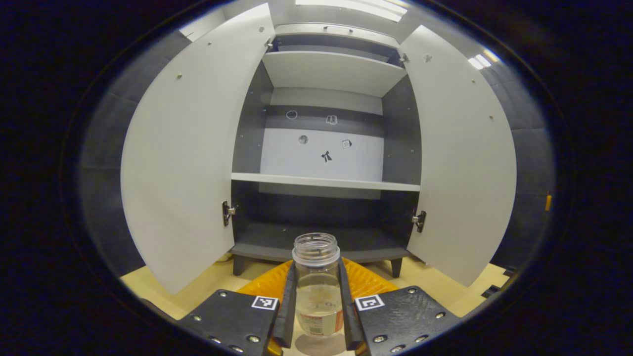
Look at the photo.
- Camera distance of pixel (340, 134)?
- About 62.2 cm
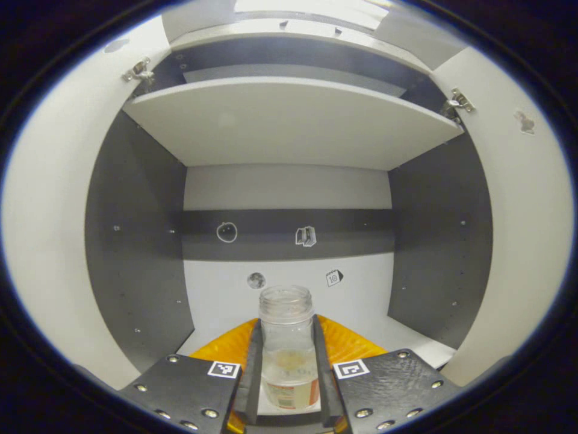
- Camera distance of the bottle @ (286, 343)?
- About 10.1 cm
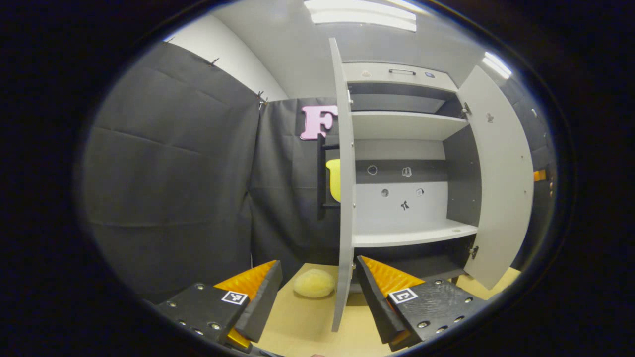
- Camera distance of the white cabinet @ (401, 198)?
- About 66.8 cm
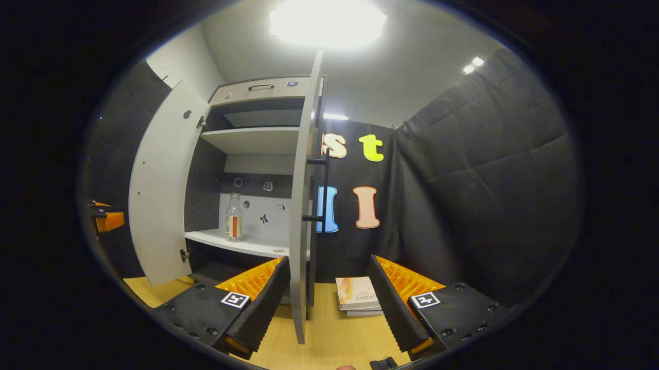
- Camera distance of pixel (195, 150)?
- About 48.9 cm
